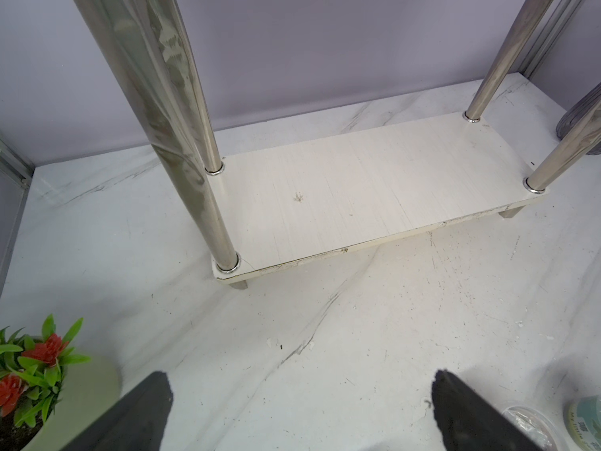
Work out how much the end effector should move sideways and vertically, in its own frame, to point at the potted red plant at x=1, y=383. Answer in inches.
Left: 9.4 in; down: 4.2 in
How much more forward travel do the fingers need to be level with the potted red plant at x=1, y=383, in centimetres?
About 7.7 cm
